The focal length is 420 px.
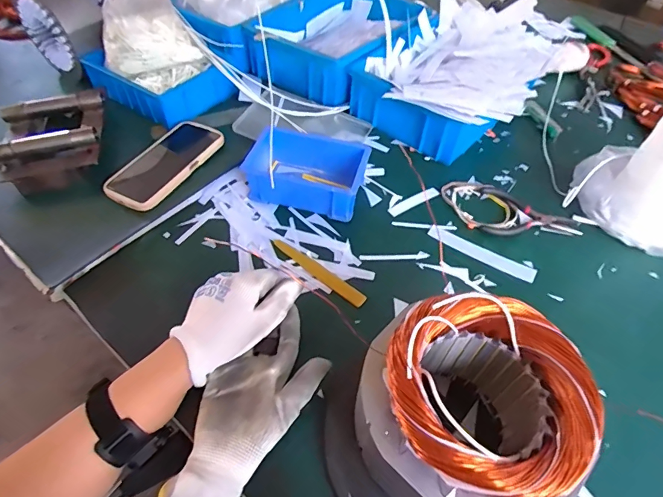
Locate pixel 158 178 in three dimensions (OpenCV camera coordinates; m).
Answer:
(-0.234, -0.094, 0.563)

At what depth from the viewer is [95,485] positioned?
353 millimetres

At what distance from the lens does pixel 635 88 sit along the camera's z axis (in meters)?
0.758

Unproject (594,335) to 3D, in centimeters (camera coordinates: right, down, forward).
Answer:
(27.5, 9.1, 45.8)

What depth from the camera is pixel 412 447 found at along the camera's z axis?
0.253m

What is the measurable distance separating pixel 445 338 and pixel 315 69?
0.478 metres

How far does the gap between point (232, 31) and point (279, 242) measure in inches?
15.74

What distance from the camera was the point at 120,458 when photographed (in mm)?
356

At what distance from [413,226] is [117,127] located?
0.441 meters

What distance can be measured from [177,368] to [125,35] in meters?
0.508

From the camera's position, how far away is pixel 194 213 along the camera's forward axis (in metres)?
0.540

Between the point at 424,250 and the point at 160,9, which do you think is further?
the point at 160,9

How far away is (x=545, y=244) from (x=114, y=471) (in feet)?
1.702

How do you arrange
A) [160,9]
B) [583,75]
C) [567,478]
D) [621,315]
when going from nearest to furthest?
[567,478], [621,315], [160,9], [583,75]

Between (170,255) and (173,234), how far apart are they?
0.026 m

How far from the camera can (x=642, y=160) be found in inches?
19.53

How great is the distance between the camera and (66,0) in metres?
0.668

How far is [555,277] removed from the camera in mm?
499

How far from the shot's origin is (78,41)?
666 mm

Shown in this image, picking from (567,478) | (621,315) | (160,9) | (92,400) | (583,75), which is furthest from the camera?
(583,75)

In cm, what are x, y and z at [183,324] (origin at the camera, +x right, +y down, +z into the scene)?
(-14.0, 7.1, 39.5)

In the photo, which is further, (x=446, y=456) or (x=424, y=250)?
(x=424, y=250)

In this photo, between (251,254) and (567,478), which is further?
(251,254)
